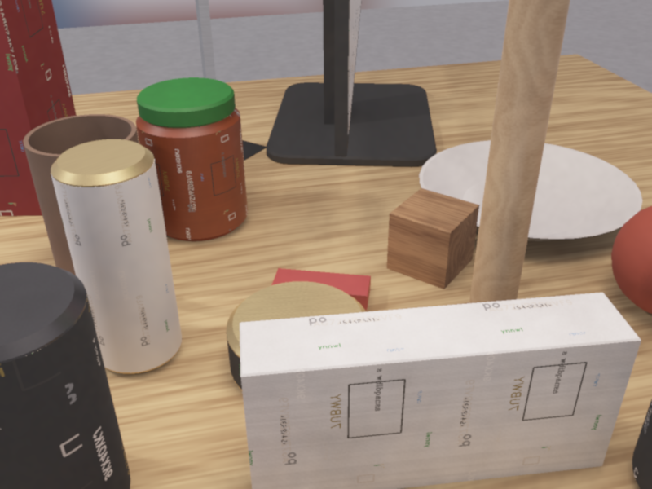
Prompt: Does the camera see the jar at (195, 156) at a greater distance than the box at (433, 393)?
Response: yes

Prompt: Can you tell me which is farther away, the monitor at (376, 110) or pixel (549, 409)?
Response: The monitor at (376, 110) is further.

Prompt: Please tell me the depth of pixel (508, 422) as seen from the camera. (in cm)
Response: Estimated at 32.1 centimeters.

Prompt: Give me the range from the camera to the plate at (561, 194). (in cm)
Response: It's about 59.4 centimeters away.

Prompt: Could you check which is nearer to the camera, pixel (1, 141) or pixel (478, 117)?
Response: Pretty sure it's pixel (1, 141).

